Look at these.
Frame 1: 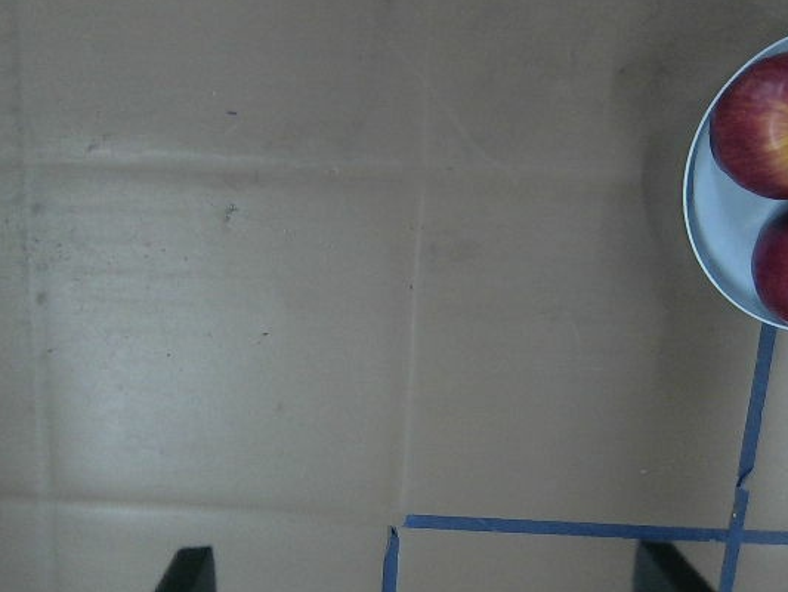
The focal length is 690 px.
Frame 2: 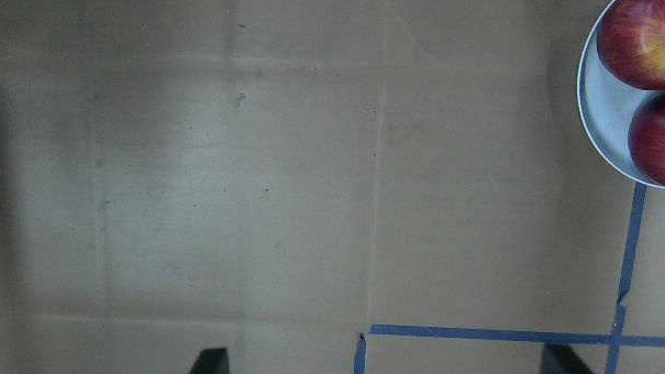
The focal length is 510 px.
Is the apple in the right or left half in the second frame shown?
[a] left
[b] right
[b] right

